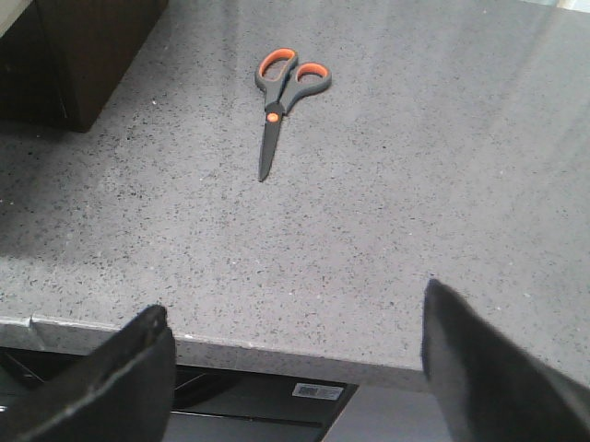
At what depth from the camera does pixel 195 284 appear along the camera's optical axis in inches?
12.24

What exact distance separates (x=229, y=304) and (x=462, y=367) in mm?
228

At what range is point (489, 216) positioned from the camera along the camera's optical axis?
39.1cm

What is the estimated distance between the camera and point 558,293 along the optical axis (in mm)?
348

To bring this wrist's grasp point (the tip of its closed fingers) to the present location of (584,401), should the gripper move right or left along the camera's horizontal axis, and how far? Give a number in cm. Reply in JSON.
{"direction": "right", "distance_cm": 4.1}

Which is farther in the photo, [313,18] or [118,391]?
[313,18]

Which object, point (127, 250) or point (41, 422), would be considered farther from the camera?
point (127, 250)

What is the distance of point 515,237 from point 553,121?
19.8 centimetres

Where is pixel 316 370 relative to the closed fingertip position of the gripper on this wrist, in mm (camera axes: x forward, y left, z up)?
(190, -13, -76)

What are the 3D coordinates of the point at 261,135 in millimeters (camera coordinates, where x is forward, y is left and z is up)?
(420, 29, 69)

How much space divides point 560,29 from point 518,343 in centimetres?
54.5

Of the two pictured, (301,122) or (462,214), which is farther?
(301,122)

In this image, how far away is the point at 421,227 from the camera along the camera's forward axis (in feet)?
1.224

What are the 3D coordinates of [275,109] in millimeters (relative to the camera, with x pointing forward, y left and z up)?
(438, 16, 98)

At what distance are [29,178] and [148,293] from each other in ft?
0.462

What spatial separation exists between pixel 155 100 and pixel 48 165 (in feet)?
0.380

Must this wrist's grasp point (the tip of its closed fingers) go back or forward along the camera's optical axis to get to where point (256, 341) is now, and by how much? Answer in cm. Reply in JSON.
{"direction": "forward", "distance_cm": 17.5}

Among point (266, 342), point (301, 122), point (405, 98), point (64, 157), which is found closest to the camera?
point (266, 342)

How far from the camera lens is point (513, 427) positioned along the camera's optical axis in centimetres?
7.3

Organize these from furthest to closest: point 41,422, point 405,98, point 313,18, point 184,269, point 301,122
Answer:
point 313,18, point 405,98, point 301,122, point 184,269, point 41,422

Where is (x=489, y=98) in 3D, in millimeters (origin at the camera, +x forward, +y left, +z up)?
(514, -222, 126)

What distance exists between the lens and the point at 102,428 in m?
0.076

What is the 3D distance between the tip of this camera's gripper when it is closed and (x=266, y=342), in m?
0.184

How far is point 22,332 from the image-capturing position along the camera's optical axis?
28.9 cm

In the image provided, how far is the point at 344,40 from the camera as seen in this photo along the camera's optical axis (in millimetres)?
558

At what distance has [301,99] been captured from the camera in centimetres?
46.5

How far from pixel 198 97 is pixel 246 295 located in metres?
0.223
